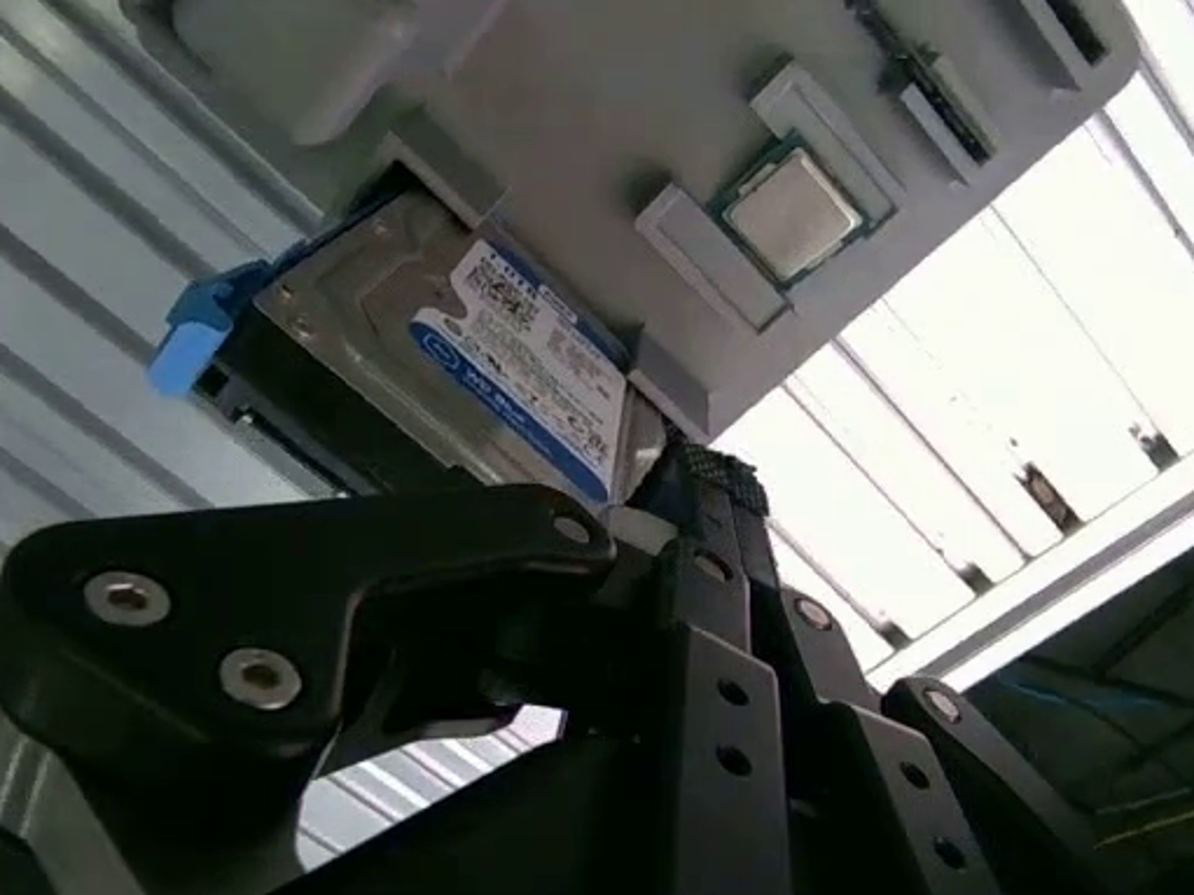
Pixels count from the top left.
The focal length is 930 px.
I'm about to grab the small square silver processor chip. How wide is it? 30 mm
Estimate the camera's range to the small square silver processor chip. 279 mm
